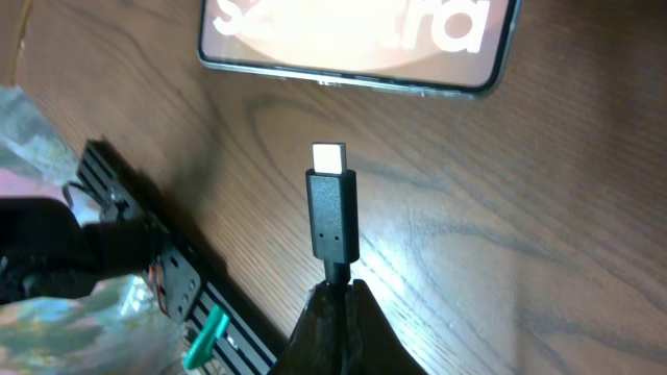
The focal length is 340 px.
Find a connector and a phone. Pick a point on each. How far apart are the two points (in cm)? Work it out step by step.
Connector: at (329, 177), depth ~ 8.8 cm
Phone: at (422, 47), depth ~ 6.9 cm
Offset across the image ~ 3.2 cm
Depth offset = 8.8 - 6.9 = 1.9 cm
Straight-line distance = sqrt(offset across the image**2 + depth offset**2) = sqrt(3.2**2 + 1.9**2) = 3.7 cm
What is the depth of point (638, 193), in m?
0.196
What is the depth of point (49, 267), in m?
0.288
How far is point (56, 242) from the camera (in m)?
0.300
